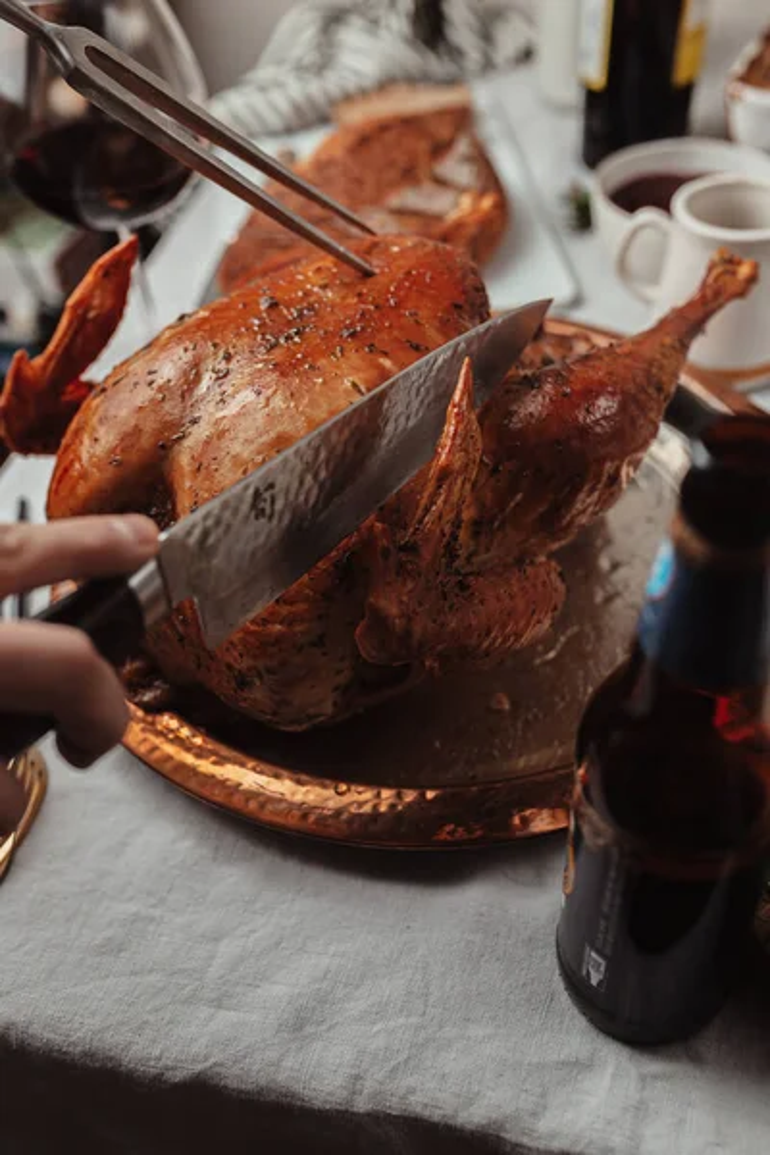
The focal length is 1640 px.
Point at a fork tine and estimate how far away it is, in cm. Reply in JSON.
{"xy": [199, 158], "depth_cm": 64.2}
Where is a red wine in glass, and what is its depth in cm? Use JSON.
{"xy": [97, 174], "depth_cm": 81.9}
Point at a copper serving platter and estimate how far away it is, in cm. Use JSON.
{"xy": [449, 720], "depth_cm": 66.2}
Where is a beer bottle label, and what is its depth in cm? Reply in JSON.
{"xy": [649, 926], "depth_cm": 53.2}
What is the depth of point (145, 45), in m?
0.841
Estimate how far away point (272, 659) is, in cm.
60.1
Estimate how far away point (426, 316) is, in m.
0.647
